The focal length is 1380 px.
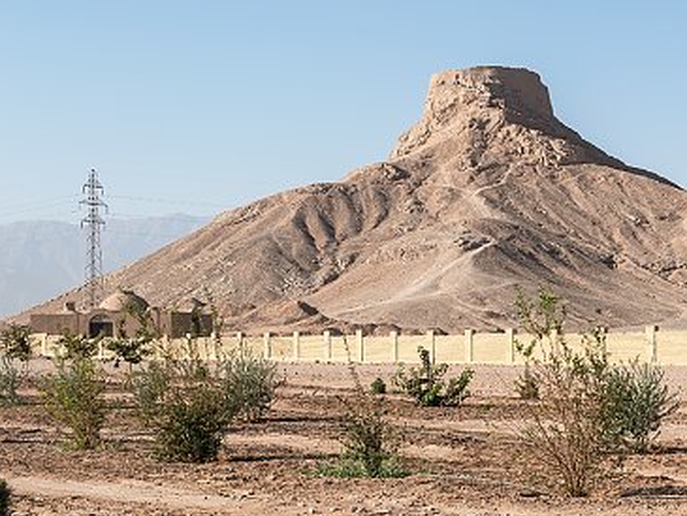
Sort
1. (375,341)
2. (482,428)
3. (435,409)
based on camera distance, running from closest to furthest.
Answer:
(482,428), (435,409), (375,341)

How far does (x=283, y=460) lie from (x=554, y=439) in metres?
5.68

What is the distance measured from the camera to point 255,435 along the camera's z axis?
25.5 meters

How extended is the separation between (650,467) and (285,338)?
53650 millimetres

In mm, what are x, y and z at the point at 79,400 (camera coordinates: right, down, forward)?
(-4088, 2212, 21695)

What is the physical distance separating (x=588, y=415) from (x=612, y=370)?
24.7 ft

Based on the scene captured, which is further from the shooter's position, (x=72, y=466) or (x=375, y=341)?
(x=375, y=341)

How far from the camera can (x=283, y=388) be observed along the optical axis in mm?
46140

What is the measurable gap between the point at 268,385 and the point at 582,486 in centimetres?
1685

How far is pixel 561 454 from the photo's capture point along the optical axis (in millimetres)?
14997

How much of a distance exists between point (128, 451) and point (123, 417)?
8.23 meters

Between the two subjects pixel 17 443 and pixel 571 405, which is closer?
pixel 571 405

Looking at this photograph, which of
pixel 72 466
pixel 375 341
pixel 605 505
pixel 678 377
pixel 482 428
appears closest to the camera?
pixel 605 505

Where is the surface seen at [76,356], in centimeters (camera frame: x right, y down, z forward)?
(-444, 165, 2326)

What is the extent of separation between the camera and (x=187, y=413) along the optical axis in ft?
64.9

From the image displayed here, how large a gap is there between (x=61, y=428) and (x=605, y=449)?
14970 millimetres

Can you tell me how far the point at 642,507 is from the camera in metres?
14.1

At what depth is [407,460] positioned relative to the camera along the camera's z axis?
64.8 ft

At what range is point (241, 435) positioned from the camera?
84.0 ft

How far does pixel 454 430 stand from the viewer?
27.2 meters

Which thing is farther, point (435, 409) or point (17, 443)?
point (435, 409)

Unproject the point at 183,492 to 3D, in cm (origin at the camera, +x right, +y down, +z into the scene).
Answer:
(-185, 272, 1610)

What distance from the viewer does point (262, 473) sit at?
58.8 ft
